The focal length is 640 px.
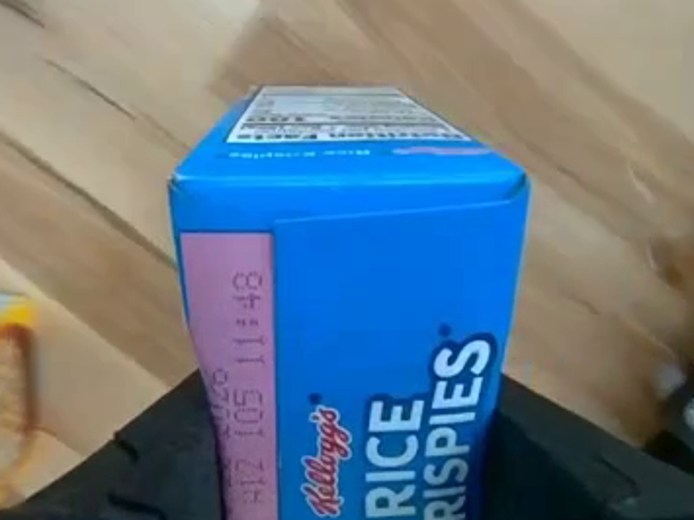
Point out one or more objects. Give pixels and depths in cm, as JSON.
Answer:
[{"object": "blue cereal box", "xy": [348, 346], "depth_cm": 8.5}]

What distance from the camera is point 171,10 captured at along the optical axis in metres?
0.207

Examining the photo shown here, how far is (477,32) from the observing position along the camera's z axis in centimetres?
20.5

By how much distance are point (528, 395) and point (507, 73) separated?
0.144 metres

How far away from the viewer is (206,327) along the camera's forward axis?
0.268 feet

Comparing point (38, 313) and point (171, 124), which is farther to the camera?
point (38, 313)

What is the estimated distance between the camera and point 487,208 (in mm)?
79

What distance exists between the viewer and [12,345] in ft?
0.743

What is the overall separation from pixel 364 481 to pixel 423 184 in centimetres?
4.4

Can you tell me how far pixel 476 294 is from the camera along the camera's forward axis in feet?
0.275

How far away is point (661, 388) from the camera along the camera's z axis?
0.774 feet

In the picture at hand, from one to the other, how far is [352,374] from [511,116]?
14.9 centimetres

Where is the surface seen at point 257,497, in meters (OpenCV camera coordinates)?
(-0.013, 0.034, 0.090)

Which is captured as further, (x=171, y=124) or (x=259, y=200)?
(x=171, y=124)

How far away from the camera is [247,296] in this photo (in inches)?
3.18

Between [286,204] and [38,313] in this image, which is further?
[38,313]

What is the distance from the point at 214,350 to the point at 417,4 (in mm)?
157

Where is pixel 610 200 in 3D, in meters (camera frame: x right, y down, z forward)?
(0.086, -0.019, 0.218)
